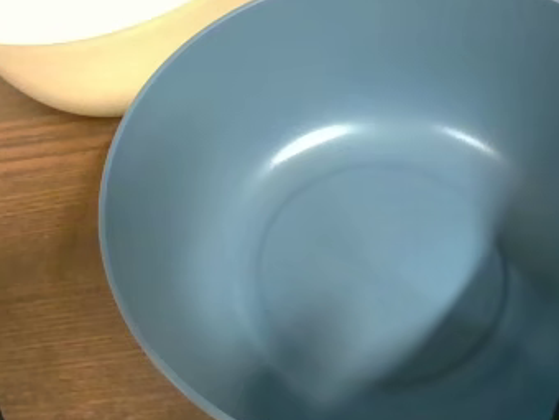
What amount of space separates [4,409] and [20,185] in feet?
0.346

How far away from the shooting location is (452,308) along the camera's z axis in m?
0.193

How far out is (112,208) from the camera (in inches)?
6.18

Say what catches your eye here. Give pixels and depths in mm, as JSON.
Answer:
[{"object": "blue bowl", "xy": [418, 223], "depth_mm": 215}]

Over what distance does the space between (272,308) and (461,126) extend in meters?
0.106

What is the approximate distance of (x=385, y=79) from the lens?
8.57 inches

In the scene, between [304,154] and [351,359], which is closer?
[351,359]

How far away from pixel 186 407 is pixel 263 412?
0.118 ft

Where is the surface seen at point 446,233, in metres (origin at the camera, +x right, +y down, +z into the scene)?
(0.065, 0.009, 0.211)

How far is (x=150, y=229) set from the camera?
17.3 cm

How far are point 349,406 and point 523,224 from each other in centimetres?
9.4

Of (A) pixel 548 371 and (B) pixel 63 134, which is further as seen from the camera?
(B) pixel 63 134

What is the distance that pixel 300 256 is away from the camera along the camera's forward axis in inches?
8.37

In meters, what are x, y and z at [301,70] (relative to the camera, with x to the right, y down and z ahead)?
(0.009, -0.054, 0.212)

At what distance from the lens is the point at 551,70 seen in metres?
0.185

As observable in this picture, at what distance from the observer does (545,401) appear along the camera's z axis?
0.157 m

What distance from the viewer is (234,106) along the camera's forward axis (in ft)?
0.673

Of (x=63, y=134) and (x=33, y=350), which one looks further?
(x=63, y=134)
